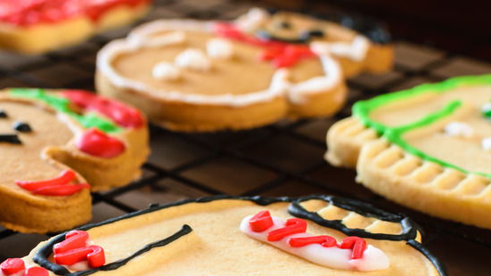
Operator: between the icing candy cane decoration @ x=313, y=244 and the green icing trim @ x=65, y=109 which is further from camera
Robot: green icing trim
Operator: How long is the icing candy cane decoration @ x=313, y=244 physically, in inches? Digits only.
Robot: 1.1
